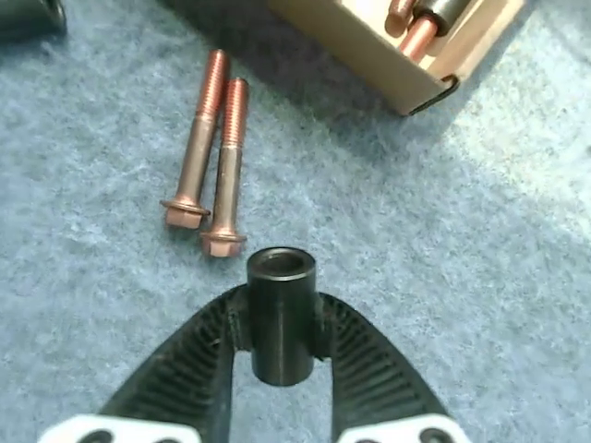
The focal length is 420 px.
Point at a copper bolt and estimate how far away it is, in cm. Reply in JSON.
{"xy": [223, 242], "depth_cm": 17.1}
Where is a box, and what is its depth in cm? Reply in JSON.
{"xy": [347, 27], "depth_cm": 14.5}
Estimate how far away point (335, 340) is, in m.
0.100
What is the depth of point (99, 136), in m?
0.178
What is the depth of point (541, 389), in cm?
20.0
